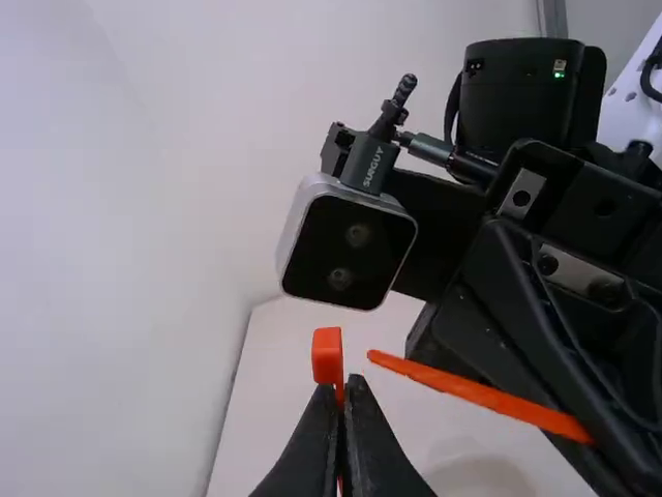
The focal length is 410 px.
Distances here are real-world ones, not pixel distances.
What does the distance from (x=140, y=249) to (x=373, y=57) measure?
0.557m

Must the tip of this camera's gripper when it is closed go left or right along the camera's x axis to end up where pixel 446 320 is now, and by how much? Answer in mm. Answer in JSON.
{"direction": "right", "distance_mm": 37}

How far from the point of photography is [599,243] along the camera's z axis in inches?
5.56

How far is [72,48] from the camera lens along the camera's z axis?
647 mm

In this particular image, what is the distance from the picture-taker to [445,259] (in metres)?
0.162

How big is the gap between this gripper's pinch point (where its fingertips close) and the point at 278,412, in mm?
616

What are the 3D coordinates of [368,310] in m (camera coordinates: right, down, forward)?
(0.011, 0.022, 0.156)

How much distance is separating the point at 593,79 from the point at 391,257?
156mm

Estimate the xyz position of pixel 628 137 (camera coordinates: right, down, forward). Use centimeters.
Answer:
(16.9, -6.8, 23.5)

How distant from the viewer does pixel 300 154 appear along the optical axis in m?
0.859

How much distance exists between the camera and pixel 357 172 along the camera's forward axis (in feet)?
0.465

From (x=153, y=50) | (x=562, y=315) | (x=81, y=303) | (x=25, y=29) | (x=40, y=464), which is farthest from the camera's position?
(x=153, y=50)

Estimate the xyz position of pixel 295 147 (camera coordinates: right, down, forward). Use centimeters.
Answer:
(-9.4, -22.1, 85.2)

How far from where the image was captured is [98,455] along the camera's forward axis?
1.423 feet

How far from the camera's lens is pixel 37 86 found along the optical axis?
53.8 cm

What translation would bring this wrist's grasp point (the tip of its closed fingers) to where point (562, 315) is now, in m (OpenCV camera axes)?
(0.057, -0.018, 0.010)

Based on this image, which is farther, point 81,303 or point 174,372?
point 174,372

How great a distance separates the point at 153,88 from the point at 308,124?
0.309 meters

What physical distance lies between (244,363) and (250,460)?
0.790ft

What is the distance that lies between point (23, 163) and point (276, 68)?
1.548ft

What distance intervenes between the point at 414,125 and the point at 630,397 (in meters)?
0.813

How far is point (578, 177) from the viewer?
0.140 meters

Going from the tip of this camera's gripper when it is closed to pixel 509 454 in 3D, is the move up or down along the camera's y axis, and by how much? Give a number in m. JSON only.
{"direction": "down", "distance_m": 0.201}

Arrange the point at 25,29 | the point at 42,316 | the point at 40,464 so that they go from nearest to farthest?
1. the point at 40,464
2. the point at 42,316
3. the point at 25,29

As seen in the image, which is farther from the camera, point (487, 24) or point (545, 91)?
point (487, 24)

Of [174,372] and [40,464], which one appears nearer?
[40,464]

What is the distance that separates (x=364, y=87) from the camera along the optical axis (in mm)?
808
